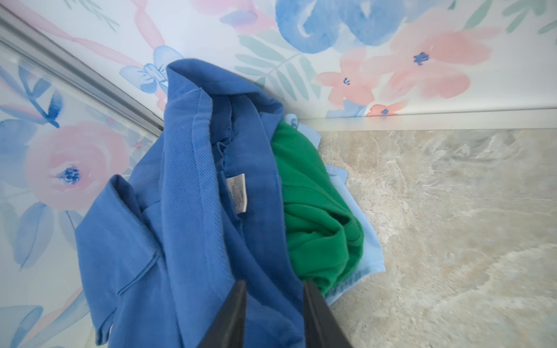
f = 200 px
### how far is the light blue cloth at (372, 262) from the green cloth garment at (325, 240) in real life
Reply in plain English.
It's about 62 millimeters.

